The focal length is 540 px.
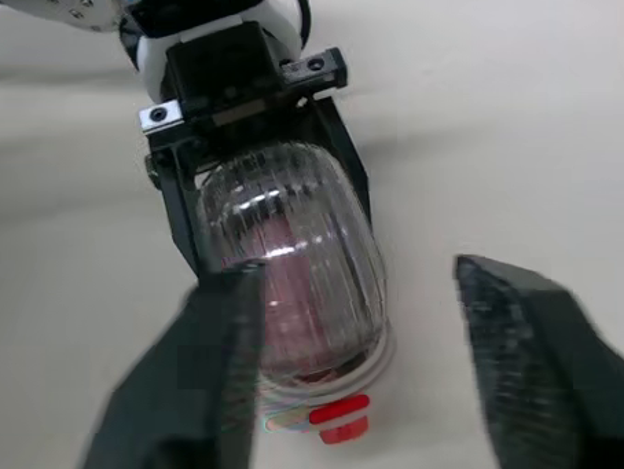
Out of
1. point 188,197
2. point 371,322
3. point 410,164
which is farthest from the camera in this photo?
point 410,164

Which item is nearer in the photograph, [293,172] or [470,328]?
[470,328]

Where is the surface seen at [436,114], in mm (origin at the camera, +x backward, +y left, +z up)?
(-277, -64, 62)

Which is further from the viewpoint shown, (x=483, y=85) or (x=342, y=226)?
(x=483, y=85)

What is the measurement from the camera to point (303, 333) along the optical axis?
0.145 m

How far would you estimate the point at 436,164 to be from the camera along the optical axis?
263 mm

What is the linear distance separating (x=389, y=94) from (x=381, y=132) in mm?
26

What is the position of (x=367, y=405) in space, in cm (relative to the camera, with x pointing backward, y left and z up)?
(-14.7, -1.5, -4.7)

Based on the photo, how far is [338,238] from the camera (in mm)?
154

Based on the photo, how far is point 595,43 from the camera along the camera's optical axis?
11.51 inches

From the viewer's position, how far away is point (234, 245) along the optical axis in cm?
16.7

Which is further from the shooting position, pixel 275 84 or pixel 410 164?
pixel 410 164

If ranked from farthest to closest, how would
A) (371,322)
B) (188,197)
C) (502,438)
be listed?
(188,197) > (371,322) > (502,438)

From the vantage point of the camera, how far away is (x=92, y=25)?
0.261m

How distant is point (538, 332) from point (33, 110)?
305mm

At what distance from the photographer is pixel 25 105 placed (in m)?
0.301

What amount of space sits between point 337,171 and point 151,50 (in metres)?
0.087

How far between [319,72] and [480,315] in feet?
0.410

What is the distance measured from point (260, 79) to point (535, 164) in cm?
14.8

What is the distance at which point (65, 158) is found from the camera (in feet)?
0.924

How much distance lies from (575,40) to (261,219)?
231 millimetres

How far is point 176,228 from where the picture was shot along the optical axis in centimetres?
18.8

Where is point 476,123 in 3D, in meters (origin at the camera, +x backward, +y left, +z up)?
(-0.273, -0.084, 0.057)
